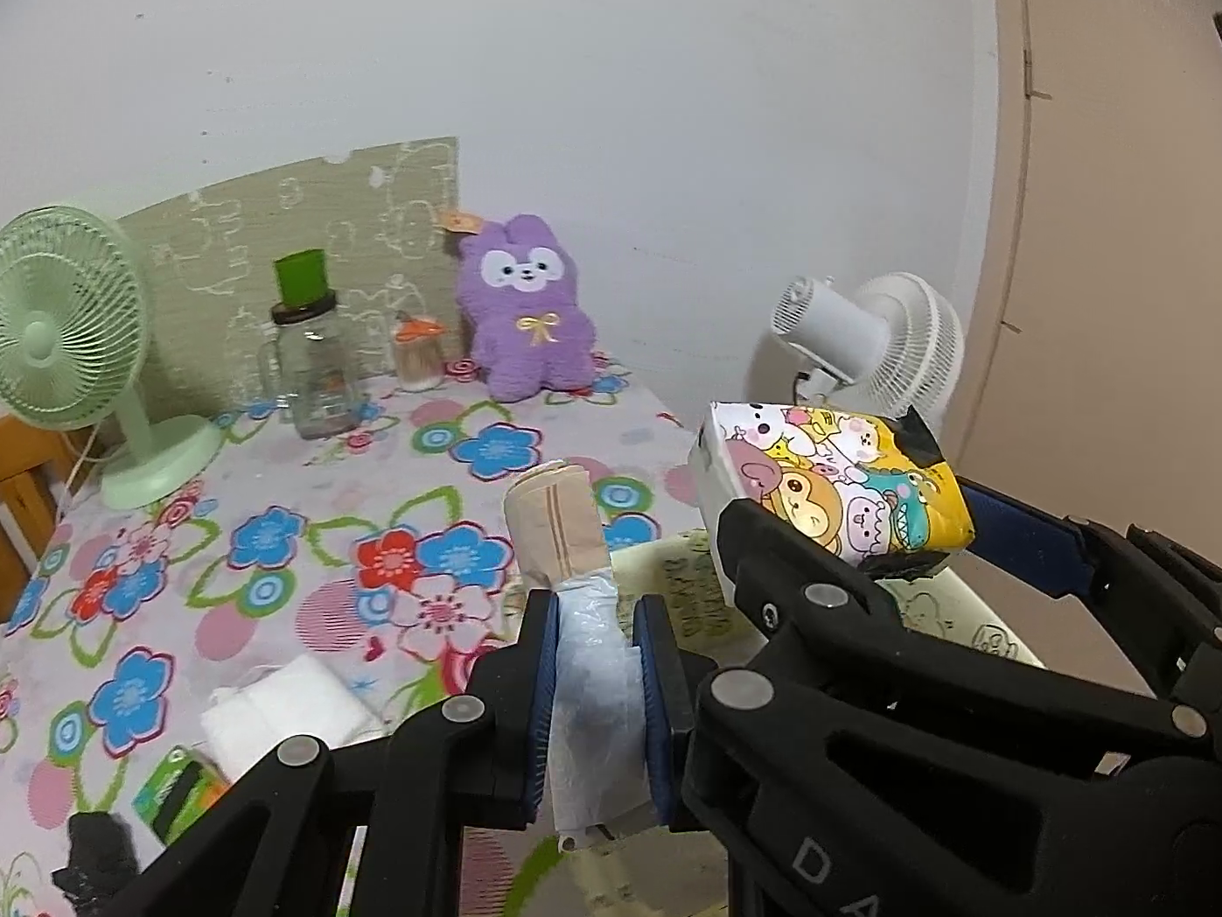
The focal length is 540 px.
Query: Suppose the yellow cartoon-print box seen at [869, 489] doesn't move. Would the purple plush toy have to travel farther from the camera or closer to the camera to reach it?
Result: closer
Query: The purple plush toy is the goal: which vertical direction on screen gets the yellow cartoon-print box seen at [869, 489] there?
Result: up
Query: Is the purple plush toy sitting left or right of the yellow cartoon-print box seen at [869, 489] in the photo?
Result: left
Query: Robot gripper fingers open to 7 centimetres: is the purple plush toy too wide to fit between them?
Result: Yes
